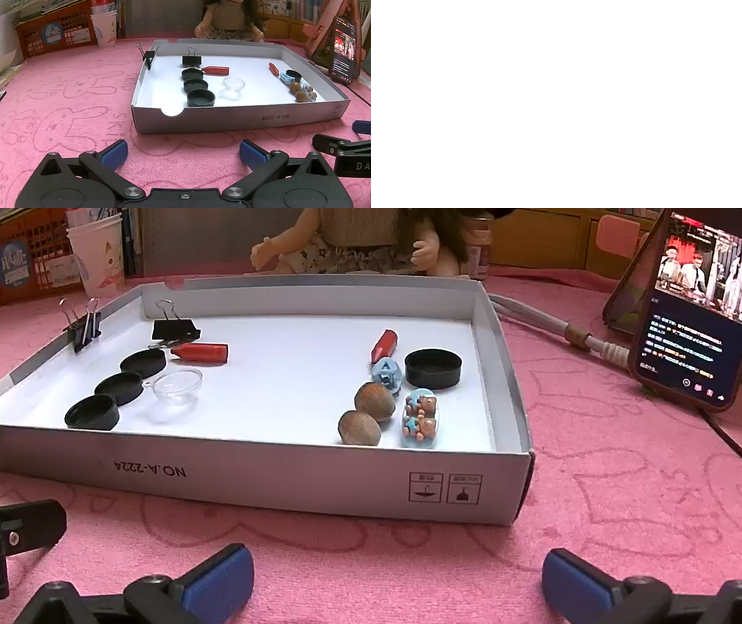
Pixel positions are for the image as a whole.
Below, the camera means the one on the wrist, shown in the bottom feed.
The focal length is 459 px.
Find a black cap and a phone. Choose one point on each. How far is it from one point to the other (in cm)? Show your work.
Black cap: pixel (434, 367), depth ≈ 27.0 cm
Phone: pixel (701, 291), depth ≈ 24.6 cm
Offset in the image plane ≈ 18.9 cm
Depth offset = 27.0 - 24.6 = 2.4 cm
Straight-line distance = √(offset in the image plane² + depth offset²) = √(18.9² + 2.4²) = 19.1 cm
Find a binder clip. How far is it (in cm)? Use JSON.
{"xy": [175, 330], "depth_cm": 30.2}
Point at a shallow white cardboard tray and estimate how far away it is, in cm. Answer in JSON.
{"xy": [261, 475], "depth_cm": 16.9}
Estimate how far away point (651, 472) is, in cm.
20.8
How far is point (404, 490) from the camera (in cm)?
16.9
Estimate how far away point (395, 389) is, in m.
0.250
